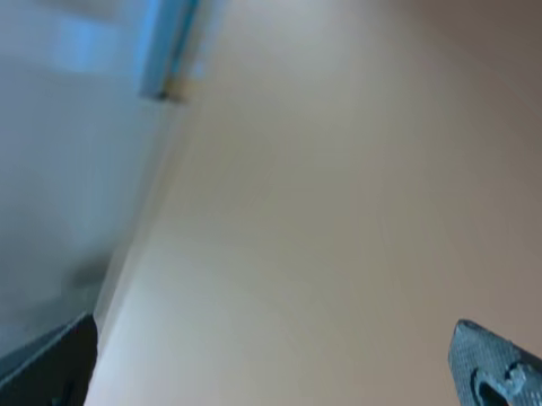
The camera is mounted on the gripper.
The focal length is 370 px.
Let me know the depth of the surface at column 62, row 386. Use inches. Approximately 3.2 in.
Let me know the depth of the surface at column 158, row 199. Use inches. Approximately 25.1 in.
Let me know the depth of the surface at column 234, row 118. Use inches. Approximately 23.2 in.
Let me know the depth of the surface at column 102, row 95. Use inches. Approximately 22.4 in.
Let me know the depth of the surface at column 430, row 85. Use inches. Approximately 21.5 in.
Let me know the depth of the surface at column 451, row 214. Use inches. Approximately 22.0 in.
